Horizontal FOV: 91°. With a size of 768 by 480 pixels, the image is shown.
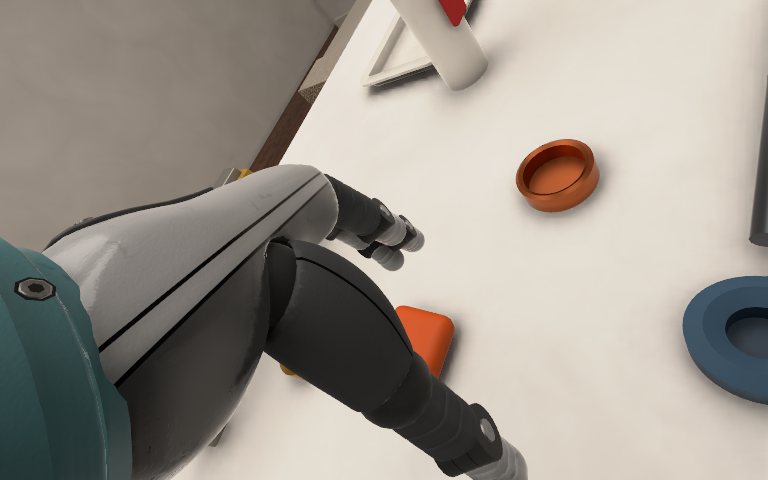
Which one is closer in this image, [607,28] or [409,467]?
[409,467]

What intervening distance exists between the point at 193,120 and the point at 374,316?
3.42m

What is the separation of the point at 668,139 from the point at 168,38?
3468 millimetres

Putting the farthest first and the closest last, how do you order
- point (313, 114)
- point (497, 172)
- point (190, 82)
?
1. point (190, 82)
2. point (313, 114)
3. point (497, 172)

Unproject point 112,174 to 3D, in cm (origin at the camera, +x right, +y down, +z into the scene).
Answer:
(-191.1, -46.1, 265.9)

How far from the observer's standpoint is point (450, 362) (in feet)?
0.97

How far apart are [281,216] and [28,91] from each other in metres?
3.25

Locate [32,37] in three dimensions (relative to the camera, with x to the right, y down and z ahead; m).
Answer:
(-2.170, -1.250, 2.332)

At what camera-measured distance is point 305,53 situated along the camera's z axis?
366.1cm

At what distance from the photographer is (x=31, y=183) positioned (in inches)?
93.38

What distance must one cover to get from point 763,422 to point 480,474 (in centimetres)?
16.4

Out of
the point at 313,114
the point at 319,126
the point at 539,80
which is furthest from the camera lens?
the point at 313,114

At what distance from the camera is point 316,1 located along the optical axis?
3677mm

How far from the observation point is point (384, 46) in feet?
2.05

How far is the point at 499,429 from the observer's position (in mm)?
250

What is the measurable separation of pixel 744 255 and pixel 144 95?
3.38 meters

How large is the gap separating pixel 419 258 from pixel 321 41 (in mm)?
4007

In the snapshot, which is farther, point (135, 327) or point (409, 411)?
point (409, 411)

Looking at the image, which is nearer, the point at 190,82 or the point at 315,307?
the point at 315,307

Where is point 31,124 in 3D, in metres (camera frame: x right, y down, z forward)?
(-2.197, -0.720, 2.354)

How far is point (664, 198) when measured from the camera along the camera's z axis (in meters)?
0.26

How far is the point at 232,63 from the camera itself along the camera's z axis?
3184 millimetres

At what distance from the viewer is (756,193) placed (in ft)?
0.68
